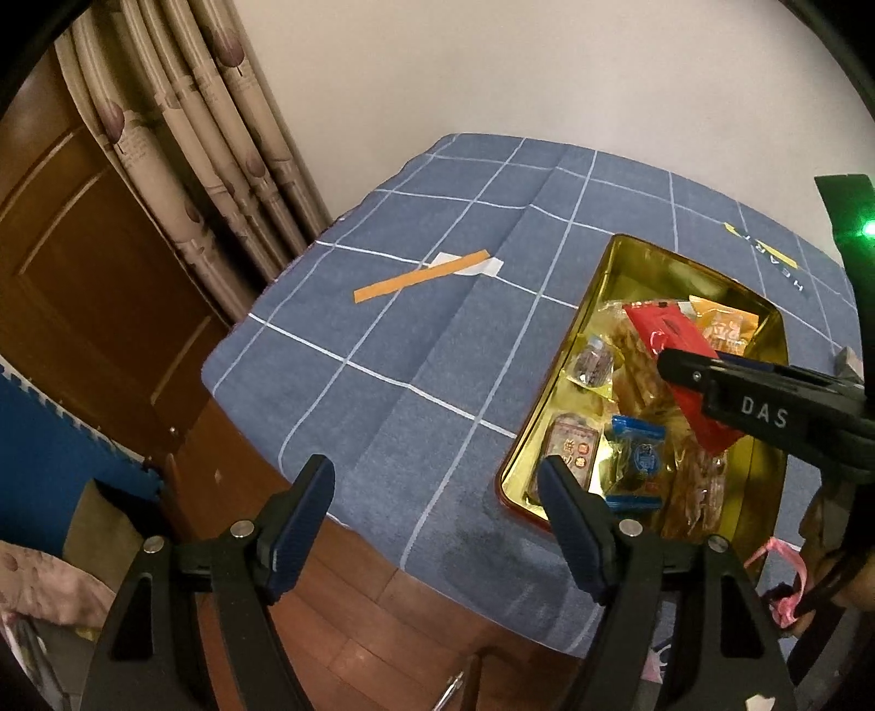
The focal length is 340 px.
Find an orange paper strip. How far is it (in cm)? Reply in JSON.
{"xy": [384, 287], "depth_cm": 31.8}
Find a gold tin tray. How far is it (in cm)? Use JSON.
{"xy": [636, 270], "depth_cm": 25.2}
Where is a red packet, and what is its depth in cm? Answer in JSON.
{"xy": [660, 324], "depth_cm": 16.9}
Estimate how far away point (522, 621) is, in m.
0.157
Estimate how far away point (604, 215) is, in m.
0.324
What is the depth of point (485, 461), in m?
0.213
